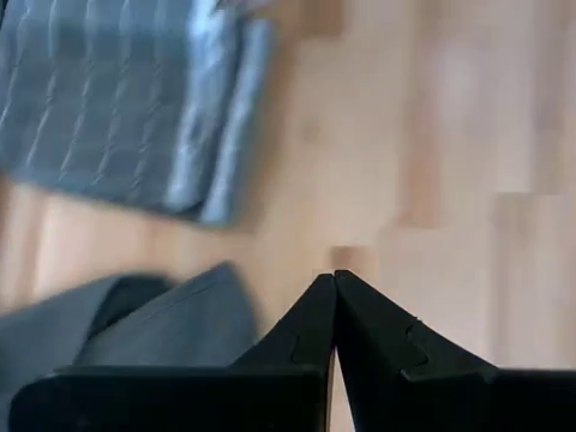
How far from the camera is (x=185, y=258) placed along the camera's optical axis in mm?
341

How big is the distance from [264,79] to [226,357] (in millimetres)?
232

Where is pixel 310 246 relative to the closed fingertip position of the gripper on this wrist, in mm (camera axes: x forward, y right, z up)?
(218, 4, -6)

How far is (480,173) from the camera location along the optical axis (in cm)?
31.3

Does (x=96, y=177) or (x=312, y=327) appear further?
(x=96, y=177)

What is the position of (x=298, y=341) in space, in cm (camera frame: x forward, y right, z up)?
(6.4, 0.2, -2.1)

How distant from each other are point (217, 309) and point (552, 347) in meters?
0.267

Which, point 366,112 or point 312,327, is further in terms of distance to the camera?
point 366,112

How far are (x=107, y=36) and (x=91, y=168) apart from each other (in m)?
0.118

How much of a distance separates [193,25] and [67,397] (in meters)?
0.357

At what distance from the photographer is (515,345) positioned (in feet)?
0.970

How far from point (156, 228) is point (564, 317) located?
344 millimetres

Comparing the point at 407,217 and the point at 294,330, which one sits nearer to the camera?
the point at 294,330

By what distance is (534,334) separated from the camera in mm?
294

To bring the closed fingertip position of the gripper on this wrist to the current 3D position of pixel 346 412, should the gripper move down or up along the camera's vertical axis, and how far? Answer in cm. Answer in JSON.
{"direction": "down", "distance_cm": 13.8}

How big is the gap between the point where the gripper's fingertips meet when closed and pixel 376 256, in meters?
0.217

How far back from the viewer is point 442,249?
1.020ft

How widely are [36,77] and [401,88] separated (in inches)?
12.71

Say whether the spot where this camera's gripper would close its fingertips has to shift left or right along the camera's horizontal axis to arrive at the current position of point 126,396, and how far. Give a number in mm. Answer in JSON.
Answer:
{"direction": "left", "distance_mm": 29}

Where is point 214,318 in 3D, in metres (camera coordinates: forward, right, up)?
(0.316, -0.059, -0.083)

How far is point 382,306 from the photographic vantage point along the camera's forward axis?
7.9 centimetres

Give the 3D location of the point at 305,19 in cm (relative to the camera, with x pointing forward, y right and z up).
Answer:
(34.9, 1.6, 17.6)

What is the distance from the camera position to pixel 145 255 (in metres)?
0.346

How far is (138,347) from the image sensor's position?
0.317m

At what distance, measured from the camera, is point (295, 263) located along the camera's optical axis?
32.7 centimetres
